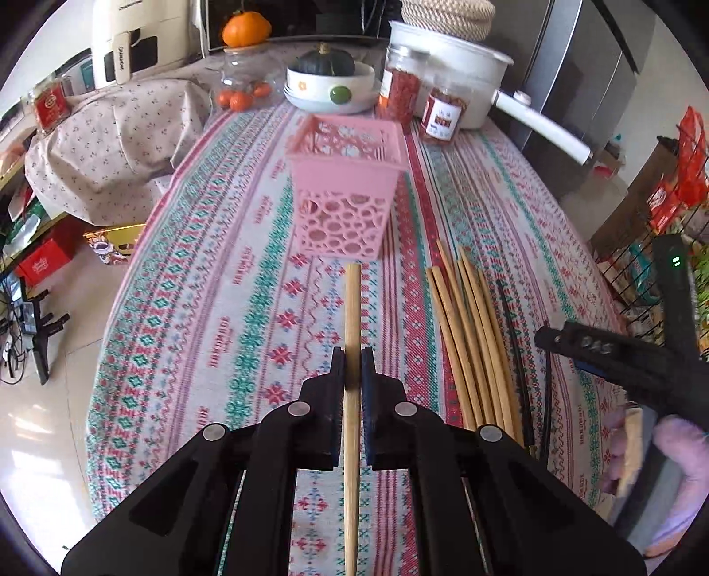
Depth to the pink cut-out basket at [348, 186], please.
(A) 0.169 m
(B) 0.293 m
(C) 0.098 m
A
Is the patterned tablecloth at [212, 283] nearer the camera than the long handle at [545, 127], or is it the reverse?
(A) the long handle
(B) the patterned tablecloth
B
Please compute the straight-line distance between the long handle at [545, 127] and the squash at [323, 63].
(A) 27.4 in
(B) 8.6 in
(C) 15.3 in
C
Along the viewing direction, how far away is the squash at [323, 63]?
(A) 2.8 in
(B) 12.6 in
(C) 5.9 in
B
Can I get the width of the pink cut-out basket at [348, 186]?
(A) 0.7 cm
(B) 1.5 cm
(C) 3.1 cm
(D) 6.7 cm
D
